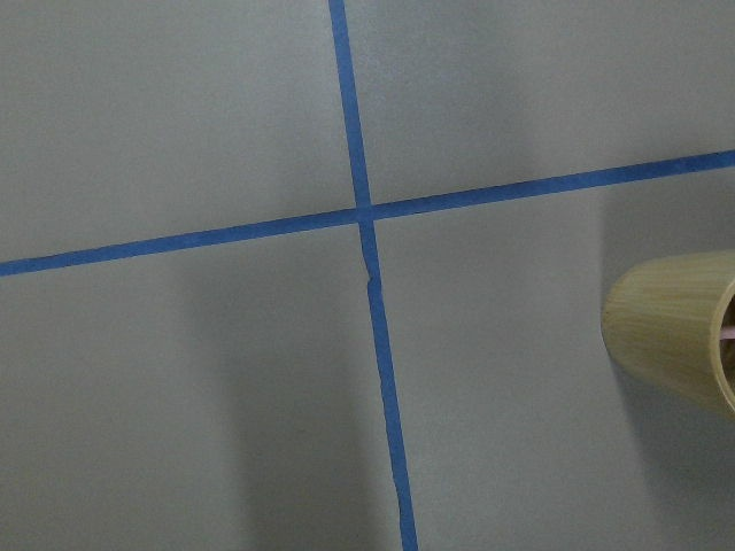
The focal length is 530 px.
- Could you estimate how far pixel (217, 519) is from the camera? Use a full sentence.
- From where the picture was taken, pixel (217, 519) is about 37cm away.
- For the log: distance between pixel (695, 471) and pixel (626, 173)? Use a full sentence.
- A straight line from pixel (695, 471) to pixel (626, 173) would be 19cm long.
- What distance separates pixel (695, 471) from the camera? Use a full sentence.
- Pixel (695, 471) is at a depth of 34cm.
